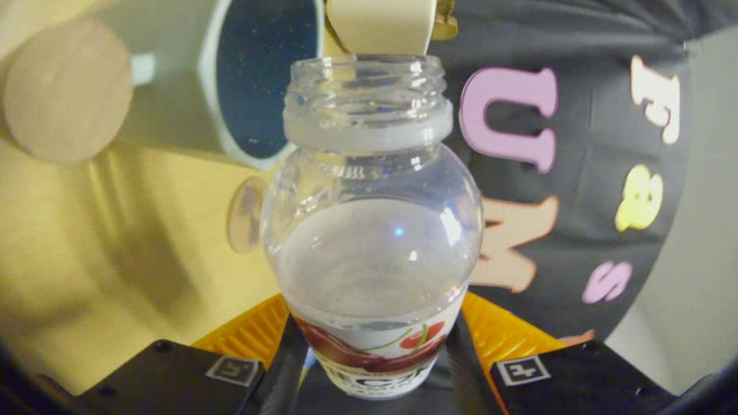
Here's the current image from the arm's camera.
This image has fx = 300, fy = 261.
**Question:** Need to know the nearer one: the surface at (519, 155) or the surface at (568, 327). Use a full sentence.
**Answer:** Out of the surface at (519, 155) and the surface at (568, 327), closest to the camera is the surface at (519, 155).

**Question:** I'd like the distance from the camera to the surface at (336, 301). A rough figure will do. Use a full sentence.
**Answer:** Along the camera's viewing axis, the surface at (336, 301) is 3 in out.

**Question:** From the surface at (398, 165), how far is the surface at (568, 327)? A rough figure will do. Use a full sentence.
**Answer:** The actual distance between the surface at (398, 165) and the surface at (568, 327) is close to 49 in.

